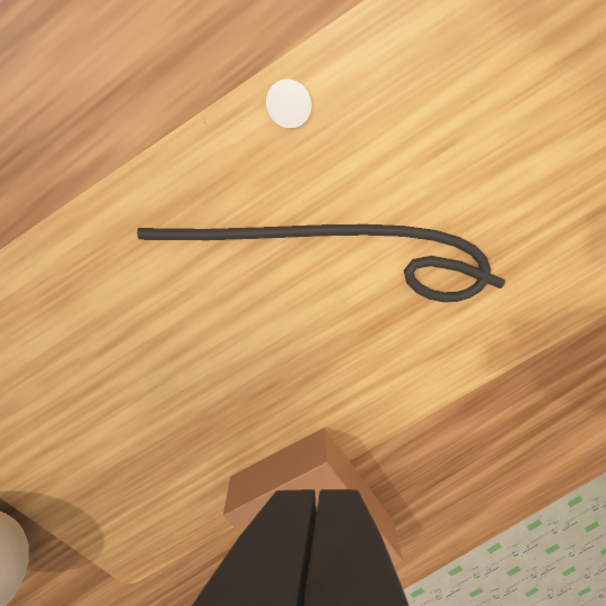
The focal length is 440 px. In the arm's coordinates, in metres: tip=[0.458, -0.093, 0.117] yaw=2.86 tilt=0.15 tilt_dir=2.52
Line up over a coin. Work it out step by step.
Coin: pixel (288, 103)
Going straight down, the gripper lands at: (306, 251)
Gap right in the picture ~ -0.003 m
Gap up in the picture ~ 0.073 m
Picture right, in the arm's axes = (cos(yaw), sin(yaw)) = (cos(2.86), sin(2.86)) = (-0.961, 0.278)
Picture up, in the arm's axes = (-sin(yaw), cos(yaw)) = (-0.278, -0.961)
Move = gap right * picture right + gap up * picture up = -0.003 * (-0.961, 0.278) + 0.073 * (-0.278, -0.961) = (-0.017, -0.071) m
New position = tip + move = (0.458, -0.093) + (-0.017, -0.071) = (0.441, -0.164) m
Length of the move = sqrt((-0.017)**2 + (-0.071)**2) = 0.073 m
Lined up already (within 0.02 m)? 0.073 >= 0.02, so no
